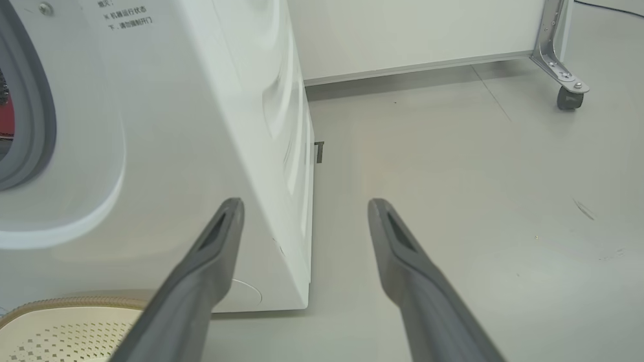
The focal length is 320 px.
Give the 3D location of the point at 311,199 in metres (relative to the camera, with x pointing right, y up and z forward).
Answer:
(-0.021, -0.035, 0.610)

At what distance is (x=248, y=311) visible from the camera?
0.433m

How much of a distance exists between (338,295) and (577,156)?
520 millimetres

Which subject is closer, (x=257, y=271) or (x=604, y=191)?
(x=257, y=271)

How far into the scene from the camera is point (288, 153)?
44.4 cm

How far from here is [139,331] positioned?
0.197 feet

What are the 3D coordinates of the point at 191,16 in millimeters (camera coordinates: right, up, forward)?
(-79, 100, 192)

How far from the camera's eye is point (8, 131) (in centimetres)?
32.8

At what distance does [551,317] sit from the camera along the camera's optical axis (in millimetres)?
410

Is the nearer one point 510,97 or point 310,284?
point 310,284

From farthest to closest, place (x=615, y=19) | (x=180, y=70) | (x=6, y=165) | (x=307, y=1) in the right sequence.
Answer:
1. (x=615, y=19)
2. (x=307, y=1)
3. (x=6, y=165)
4. (x=180, y=70)

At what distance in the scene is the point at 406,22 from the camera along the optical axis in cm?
73.8

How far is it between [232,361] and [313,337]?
117mm

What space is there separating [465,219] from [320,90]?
58.5 cm

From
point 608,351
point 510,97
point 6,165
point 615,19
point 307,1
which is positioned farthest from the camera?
point 615,19

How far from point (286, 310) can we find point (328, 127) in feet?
1.592

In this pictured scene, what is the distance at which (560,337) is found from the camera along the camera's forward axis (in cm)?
39.2

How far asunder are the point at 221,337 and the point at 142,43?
402 mm

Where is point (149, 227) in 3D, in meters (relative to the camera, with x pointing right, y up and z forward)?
(-0.177, -0.047, 0.308)

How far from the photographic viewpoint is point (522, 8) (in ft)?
2.368

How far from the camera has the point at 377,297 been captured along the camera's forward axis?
46.0 centimetres

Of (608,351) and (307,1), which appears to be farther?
(307,1)

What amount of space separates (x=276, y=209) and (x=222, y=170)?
9.1cm
